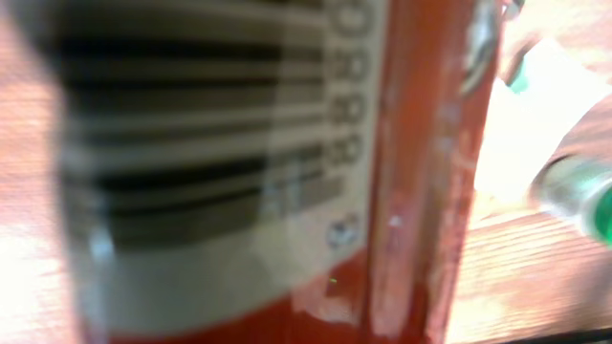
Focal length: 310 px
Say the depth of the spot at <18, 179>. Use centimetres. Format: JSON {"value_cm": 27.8}
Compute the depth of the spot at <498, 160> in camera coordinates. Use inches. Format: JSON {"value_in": 12.3}
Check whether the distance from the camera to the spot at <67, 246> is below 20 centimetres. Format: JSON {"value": false}
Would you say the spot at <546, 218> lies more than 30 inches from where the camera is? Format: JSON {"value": false}
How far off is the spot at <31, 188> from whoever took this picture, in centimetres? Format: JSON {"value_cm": 28.2}
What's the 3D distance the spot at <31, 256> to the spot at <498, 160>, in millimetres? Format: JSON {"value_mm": 477}
